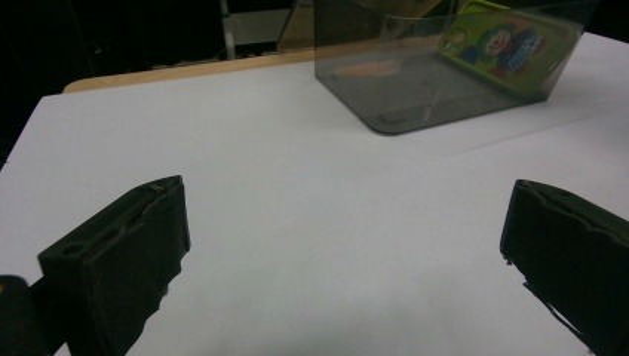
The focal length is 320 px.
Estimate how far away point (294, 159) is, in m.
0.26
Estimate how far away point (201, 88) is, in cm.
36.6
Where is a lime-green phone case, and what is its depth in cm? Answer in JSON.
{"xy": [512, 45], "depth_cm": 27.6}
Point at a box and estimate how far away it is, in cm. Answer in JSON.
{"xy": [426, 63], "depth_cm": 25.3}
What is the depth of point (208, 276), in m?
0.18
